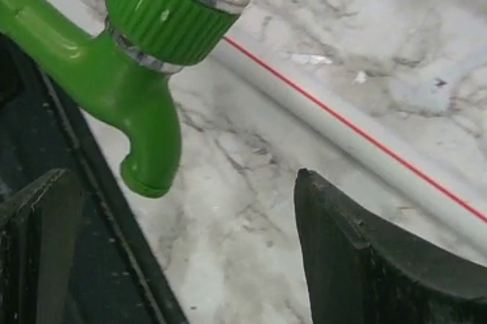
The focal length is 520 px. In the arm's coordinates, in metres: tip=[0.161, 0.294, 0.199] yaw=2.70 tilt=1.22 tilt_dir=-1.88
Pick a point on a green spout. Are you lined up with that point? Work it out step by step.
Green spout: pixel (138, 112)
Where the gripper would land if lowered vertically: (298, 239)
Error right in the picture ≈ -0.016 m
Error up in the picture ≈ 0.024 m
Picture right, in the arm's axes = (cos(yaw), sin(yaw)) = (cos(2.70), sin(2.70)) = (-0.904, 0.427)
Picture up, in the arm's axes = (-sin(yaw), cos(yaw)) = (-0.427, -0.904)
Move = error right × picture right + error up × picture up = -0.016 × (-0.904, 0.427) + 0.024 × (-0.427, -0.904) = (0.004, -0.029) m
Goal = tip + move = (0.161, 0.294) + (0.004, -0.029) = (0.165, 0.265) m
Distance to move = √(0.004² + (-0.029)²) = 0.029 m
Lined up (within 0.02 m)? 0.029 ≥ 0.02, so no
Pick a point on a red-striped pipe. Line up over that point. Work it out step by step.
Red-striped pipe: pixel (373, 152)
Where the gripper would land if lowered vertically: (298, 239)
Error right in the picture ≈ 0.049 m
Error up in the picture ≈ 0.043 m
Picture right, in the arm's axes = (cos(yaw), sin(yaw)) = (cos(2.70), sin(2.70)) = (-0.904, 0.427)
Picture up, in the arm's axes = (-sin(yaw), cos(yaw)) = (-0.427, -0.904)
Move = error right × picture right + error up × picture up = 0.049 × (-0.904, 0.427) + 0.043 × (-0.427, -0.904) = (-0.063, -0.018) m
Goal = tip + move = (0.161, 0.294) + (-0.063, -0.018) = (0.098, 0.276) m
Distance to move = √((-0.063)² + (-0.018)²) = 0.066 m
Lined up before moving (within 0.02 m)? 0.066 ≥ 0.02, so no
